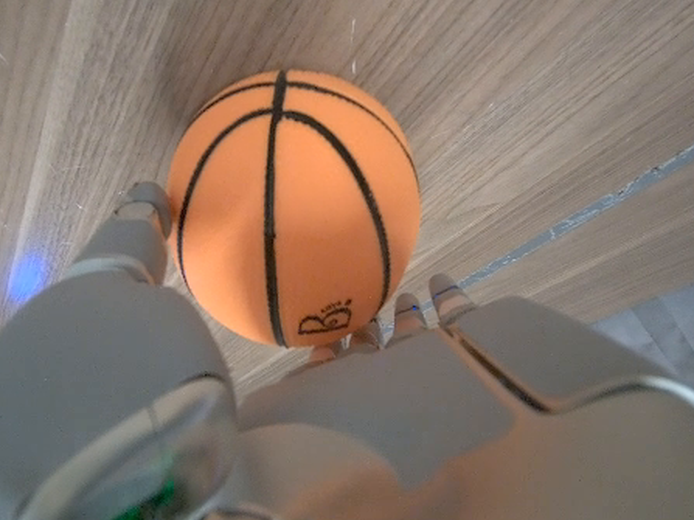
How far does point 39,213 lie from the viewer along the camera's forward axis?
0.196 meters

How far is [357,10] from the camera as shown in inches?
6.38

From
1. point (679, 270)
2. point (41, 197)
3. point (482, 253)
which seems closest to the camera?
point (41, 197)

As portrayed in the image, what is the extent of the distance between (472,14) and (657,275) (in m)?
0.401

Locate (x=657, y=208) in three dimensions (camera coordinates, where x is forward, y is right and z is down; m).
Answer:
(0.338, 0.253, -0.038)

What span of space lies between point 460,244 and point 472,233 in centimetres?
1.4

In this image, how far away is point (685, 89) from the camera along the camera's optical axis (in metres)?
0.245

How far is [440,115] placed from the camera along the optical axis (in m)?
0.215

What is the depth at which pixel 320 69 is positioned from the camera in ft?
0.580

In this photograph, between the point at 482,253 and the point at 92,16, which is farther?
the point at 482,253

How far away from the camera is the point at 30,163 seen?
171 millimetres

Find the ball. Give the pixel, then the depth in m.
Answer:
[294, 207], 0.106 m

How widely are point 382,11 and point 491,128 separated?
10.1cm

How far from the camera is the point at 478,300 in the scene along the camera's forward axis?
16.29 inches

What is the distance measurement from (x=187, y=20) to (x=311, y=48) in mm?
57

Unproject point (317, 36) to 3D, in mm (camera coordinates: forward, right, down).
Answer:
(165, -15, -96)

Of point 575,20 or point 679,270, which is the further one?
point 679,270

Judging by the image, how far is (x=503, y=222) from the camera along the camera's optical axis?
309 millimetres
